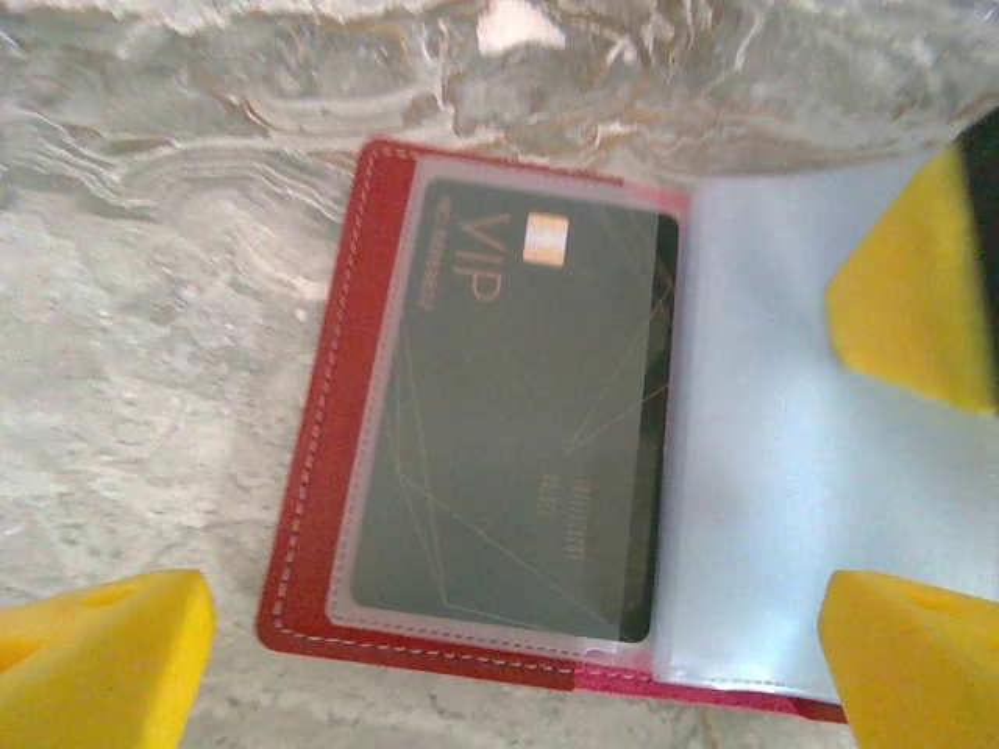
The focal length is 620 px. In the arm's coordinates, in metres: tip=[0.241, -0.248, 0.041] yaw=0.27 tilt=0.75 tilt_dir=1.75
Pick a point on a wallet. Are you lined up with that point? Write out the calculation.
Wallet: at (312, 468)
Where the gripper would land if it went straight down: (506, 598)
Gap right in the picture: about -0.038 m
Gap up in the picture: about 0.024 m
Picture right, in the arm's axes = (cos(yaw), sin(yaw)) = (cos(0.27), sin(0.27)) = (0.964, 0.267)
Picture up, in the arm's axes = (-sin(yaw), cos(yaw)) = (-0.267, 0.964)
Move = gap right * picture right + gap up * picture up = -0.038 * (0.964, 0.267) + 0.024 * (-0.267, 0.964) = (-0.043, 0.013) m
Goal = tip + move = (0.241, -0.248) + (-0.043, 0.013) = (0.198, -0.235) m
Distance to move = sqrt((-0.043)^2 + 0.013^2) = 0.045 m
Lined up (within 0.02 m)? 0.045 >= 0.02, so no
